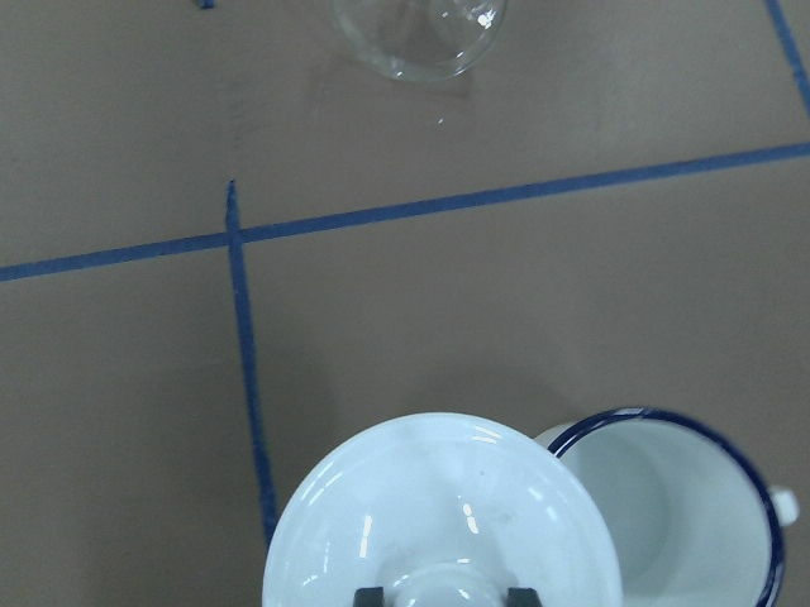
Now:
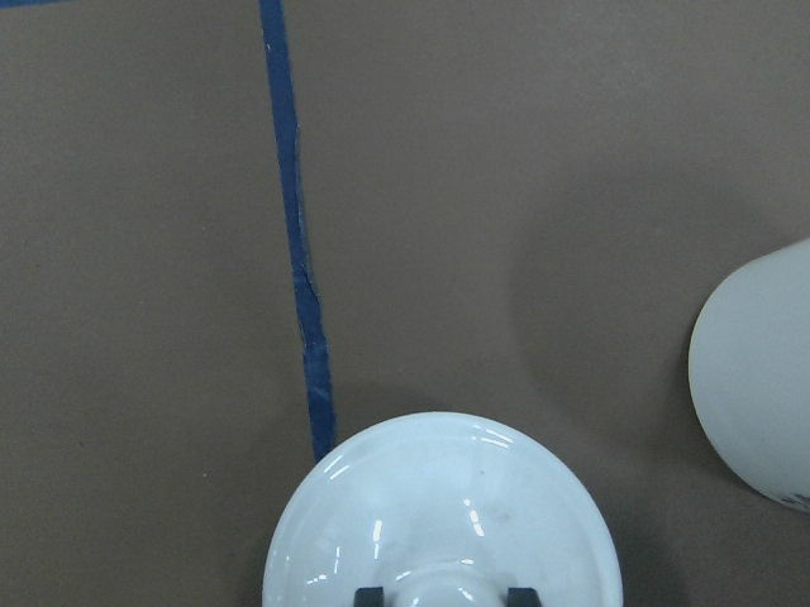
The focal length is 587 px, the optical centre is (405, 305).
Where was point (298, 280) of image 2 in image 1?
[254, 448]
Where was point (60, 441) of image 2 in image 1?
[110, 556]
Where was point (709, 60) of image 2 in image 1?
[526, 287]
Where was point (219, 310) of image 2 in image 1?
[206, 470]
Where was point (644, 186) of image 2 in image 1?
[480, 378]
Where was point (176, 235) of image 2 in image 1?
[179, 421]
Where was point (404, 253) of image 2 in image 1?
[322, 429]
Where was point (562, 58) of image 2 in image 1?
[427, 291]
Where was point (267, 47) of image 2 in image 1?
[235, 292]
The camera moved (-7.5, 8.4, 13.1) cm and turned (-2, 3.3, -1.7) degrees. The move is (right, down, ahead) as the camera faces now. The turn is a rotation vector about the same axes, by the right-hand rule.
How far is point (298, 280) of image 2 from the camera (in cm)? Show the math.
Same point in image 1: (254, 448)
Lens distortion: small
Without the rotation = (254, 448) rotated by (2, -3.3, 1.7) degrees = (215, 424)
Shift in y = 424 - 280 = 144 px
Pixels from centre = 424 - 305 = 119 px
Depth = (focal length · move down - pixels from centre · move ahead) / shift = (587 · 8.4 - 119 · 13.1) / 144 = (4930.8 - 1558.9) / 144 = 3371.9 / 144 = 23.4 cm
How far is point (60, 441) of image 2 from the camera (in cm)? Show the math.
Same point in image 1: (110, 556)
Lens distortion: small
Without the rotation = (110, 556) rotated by (2, -3.3, 1.7) degrees = (64, 530)
Shift in y = 530 - 441 = 89 px
Pixels from centre = 530 - 305 = 225 px
Depth = (focal length · move down - pixels from centre · move ahead) / shift = (587 · 8.4 - 225 · 13.1) / 89 = (4930.8 - 2947.5) / 89 = 1983.3 / 89 = 22.3 cm
